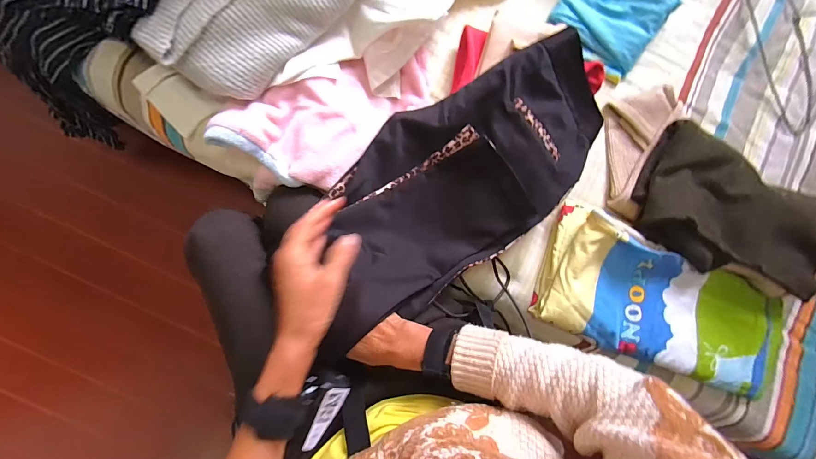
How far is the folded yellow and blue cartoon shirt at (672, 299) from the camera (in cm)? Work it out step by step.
Endpoints: (545, 254), (770, 363)
Physical span: about 38.1 cm
Span in the image = sqrt((770 - 545)^2 + (363 - 254)^2) = 250 px
Focal length: about 350 px
Depth = focal length * physical span / span in the image = 350 * 38.1 / 250 = 53.3 cm
